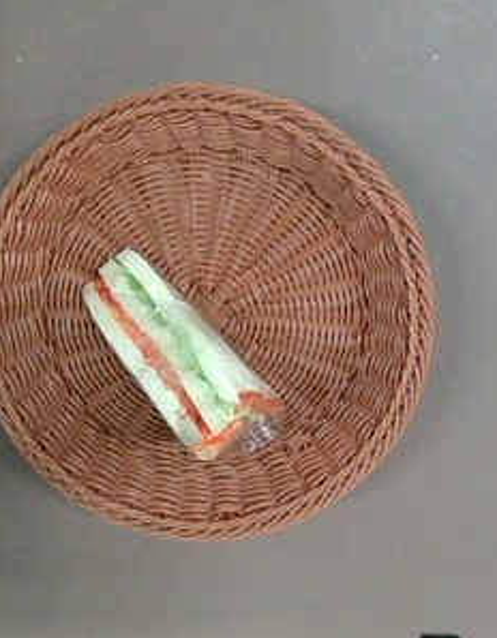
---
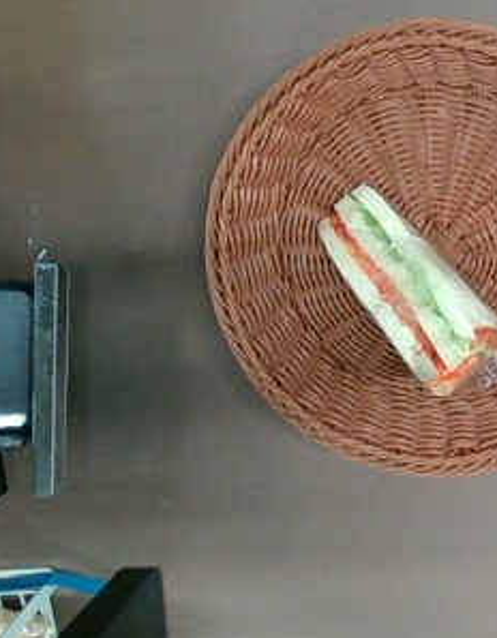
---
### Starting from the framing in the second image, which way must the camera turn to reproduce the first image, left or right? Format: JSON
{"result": "right"}

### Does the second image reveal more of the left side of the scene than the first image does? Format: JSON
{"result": "yes"}

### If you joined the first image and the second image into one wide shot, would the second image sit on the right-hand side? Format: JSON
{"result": "no"}

